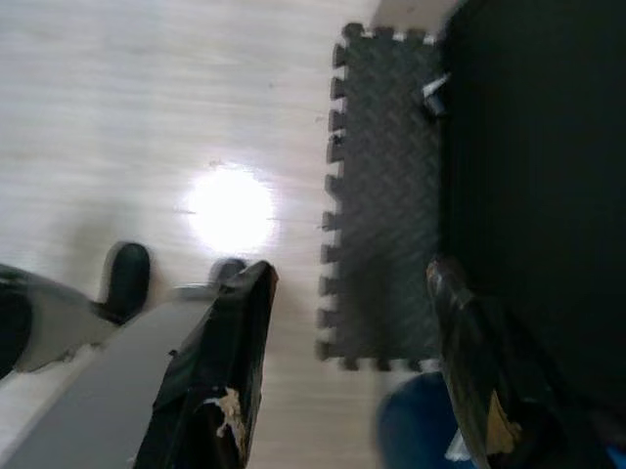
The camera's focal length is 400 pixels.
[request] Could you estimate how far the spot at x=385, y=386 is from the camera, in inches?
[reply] 26.3
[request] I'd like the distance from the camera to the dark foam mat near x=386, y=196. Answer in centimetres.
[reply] 65.6
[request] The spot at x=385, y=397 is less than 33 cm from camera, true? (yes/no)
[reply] No.
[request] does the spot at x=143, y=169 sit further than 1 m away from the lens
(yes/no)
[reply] No.
